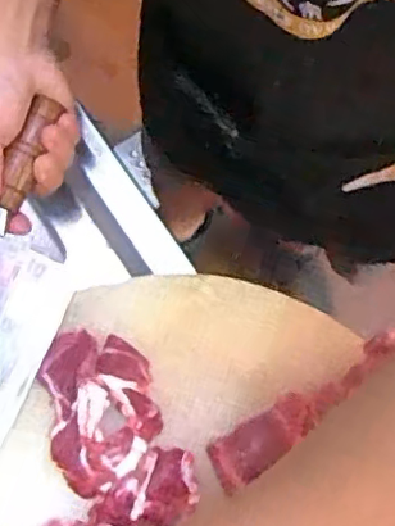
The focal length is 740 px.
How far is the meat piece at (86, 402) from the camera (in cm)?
50.3
